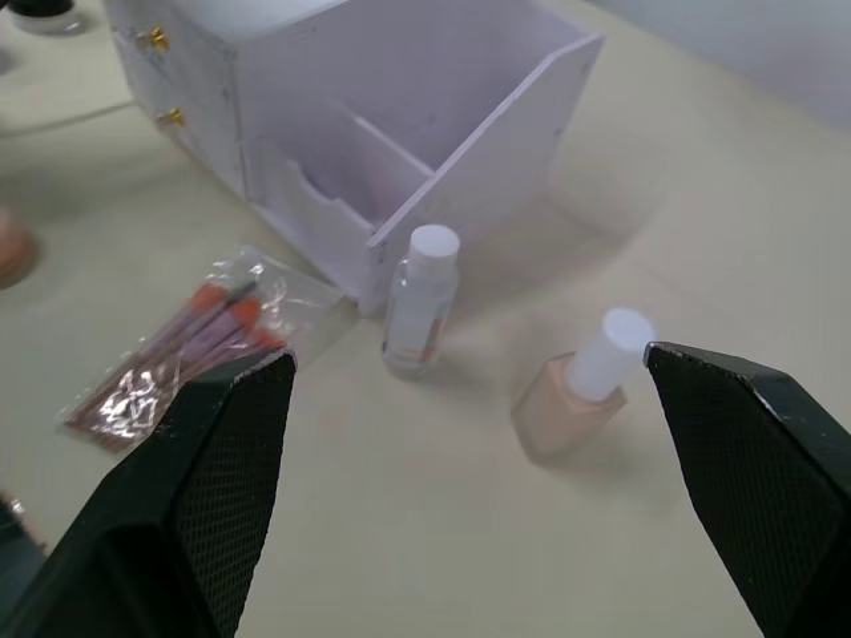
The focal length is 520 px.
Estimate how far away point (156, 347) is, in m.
0.293
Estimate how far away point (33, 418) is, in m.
0.260
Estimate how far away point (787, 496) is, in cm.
6.3
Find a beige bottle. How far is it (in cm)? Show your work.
Location: (584, 386)
Edges: (561, 356), (611, 416)
Span in pixels = sqrt((611 - 561)^2 + (416 - 356)^2) = 78 px
Actual span ≈ 3.7 cm
Distance from the camera = focal length * actual span / span in pixels = 520 * 3.7 / 78 = 24.7 cm
